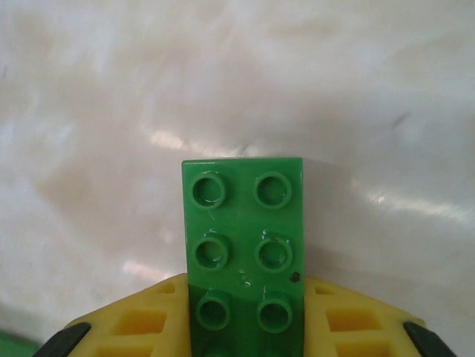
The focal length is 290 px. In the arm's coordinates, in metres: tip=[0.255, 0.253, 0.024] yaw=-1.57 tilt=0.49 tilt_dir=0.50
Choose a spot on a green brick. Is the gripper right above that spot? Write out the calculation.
Green brick: pixel (243, 245)
Going straight down, the gripper lands at: (239, 292)
Offset right in the image ≈ 0.005 m
Offset up in the image ≈ 0.020 m
Image right, in the arm's axes = (cos(yaw), sin(yaw)) = (cos(-1.57), sin(-1.57)) = (0.001, -1.000)
Image up, in the arm's axes = (-sin(yaw), cos(yaw)) = (1.000, 0.001)
Move = offset right * image right + offset up * image up = 0.005 * (0.001, -1.000) + 0.020 * (1.000, 0.001) = (0.020, -0.005) m
Goal = tip + move = (0.255, 0.253) + (0.020, -0.005) = (0.275, 0.248) m
Length of the move = sqrt(0.020^2 + (-0.005)^2) = 0.021 m
Lined up (within 0.02 m)? 0.021 >= 0.02, so no
